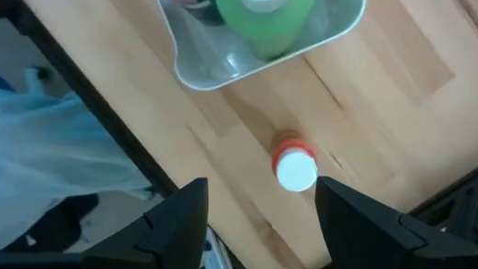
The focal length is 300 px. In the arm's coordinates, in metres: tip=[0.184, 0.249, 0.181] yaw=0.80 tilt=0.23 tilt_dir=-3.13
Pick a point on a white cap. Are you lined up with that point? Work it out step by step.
White cap: pixel (296, 170)
Spot straight below the gripper: (283, 121)
Gap right in the picture ≈ 0.011 m
Gap up in the picture ≈ -0.019 m
Picture right, in the arm's axes = (cos(yaw), sin(yaw)) = (cos(0.80), sin(0.80)) = (0.697, 0.717)
Picture up, in the arm's axes = (-sin(yaw), cos(yaw)) = (-0.717, 0.697)
Move = gap right × picture right + gap up × picture up = 0.011 × (0.697, 0.717) + (-0.019) × (-0.717, 0.697) = (0.021, -0.005) m
Target = tip + move = (0.184, 0.249) + (0.021, -0.005) = (0.205, 0.244) m
Length of the move = √(0.021² + (-0.005)²) = 0.022 m
Lined up (within 0.02 m)? 0.022 ≥ 0.02, so no
